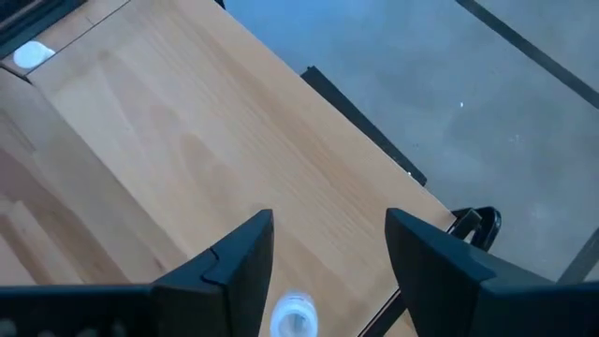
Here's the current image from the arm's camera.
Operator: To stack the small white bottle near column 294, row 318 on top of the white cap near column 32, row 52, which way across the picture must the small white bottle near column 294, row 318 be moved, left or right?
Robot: left
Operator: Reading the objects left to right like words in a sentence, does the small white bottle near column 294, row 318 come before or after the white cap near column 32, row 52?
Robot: after
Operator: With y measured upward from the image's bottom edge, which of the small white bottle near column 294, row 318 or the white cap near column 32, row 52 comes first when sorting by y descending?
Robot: the white cap
